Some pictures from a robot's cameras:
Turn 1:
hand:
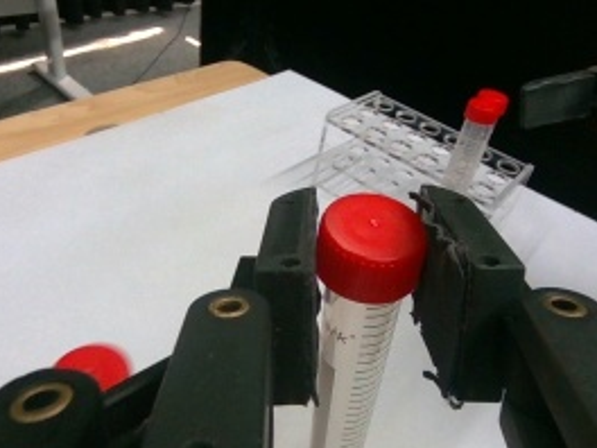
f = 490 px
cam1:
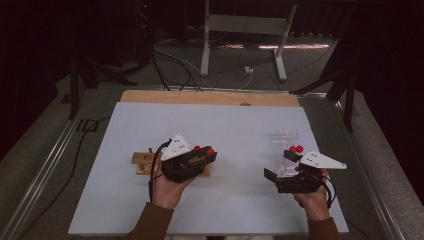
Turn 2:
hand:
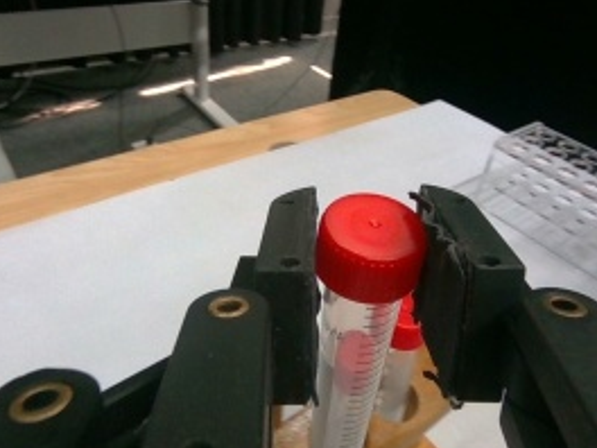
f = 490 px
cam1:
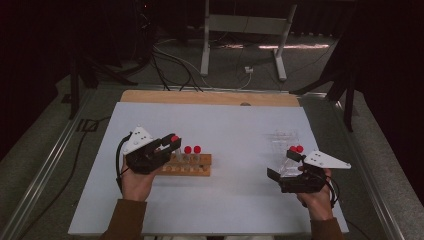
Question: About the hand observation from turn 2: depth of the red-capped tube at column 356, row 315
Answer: around 9.5cm

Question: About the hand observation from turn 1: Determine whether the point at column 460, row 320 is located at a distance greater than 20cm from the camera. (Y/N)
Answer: N

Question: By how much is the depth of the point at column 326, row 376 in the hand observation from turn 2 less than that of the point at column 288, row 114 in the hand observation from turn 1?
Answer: 43.3cm

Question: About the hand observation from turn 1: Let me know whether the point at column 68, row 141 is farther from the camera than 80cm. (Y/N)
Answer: N

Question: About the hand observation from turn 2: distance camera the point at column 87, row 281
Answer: around 35.5cm

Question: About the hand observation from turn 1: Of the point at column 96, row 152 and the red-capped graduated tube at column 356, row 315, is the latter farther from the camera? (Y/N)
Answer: N

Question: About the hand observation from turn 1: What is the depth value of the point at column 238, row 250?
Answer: around 36.5cm

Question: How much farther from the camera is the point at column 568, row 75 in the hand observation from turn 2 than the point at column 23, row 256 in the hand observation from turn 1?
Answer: 69.2cm

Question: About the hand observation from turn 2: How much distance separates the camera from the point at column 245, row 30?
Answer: around 243.1cm

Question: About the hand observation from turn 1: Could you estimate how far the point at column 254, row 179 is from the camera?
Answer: around 43.6cm

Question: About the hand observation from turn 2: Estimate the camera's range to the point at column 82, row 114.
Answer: around 180.1cm

